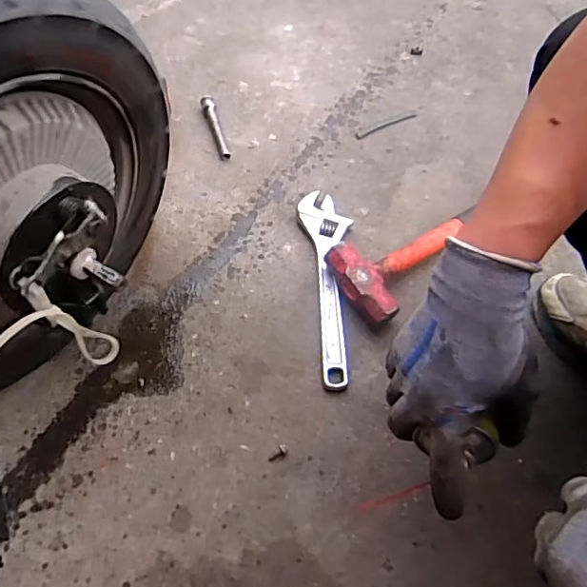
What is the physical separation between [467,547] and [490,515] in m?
0.04

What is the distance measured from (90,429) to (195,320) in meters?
0.17

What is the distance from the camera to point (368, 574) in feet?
1.75

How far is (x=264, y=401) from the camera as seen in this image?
624mm

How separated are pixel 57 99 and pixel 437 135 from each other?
1.946 ft

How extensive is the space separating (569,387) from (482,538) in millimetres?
203

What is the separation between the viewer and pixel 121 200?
1.836ft

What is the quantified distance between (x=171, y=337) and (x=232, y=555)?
0.25m

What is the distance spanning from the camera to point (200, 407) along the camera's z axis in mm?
614

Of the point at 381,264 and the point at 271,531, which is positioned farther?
the point at 381,264

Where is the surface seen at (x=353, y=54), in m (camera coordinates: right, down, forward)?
(0.105, -0.417, 0.942)

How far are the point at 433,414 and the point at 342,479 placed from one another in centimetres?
24.1

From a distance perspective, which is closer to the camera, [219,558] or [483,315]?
[483,315]

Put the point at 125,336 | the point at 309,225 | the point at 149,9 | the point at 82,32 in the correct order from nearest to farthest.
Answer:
1. the point at 82,32
2. the point at 125,336
3. the point at 309,225
4. the point at 149,9

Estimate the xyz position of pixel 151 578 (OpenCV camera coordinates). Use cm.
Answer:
(-13.7, 27.6, 52.7)

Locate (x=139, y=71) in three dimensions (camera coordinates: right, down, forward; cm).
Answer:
(-13.4, -19.3, 46.6)

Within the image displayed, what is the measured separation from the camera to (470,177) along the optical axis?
31.58 inches

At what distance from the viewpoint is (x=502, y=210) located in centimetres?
34.8

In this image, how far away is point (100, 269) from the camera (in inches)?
17.37

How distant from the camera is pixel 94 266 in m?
0.44

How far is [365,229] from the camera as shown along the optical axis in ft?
2.46

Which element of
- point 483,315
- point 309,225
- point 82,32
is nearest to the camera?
point 483,315

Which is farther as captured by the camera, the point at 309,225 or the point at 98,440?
the point at 309,225
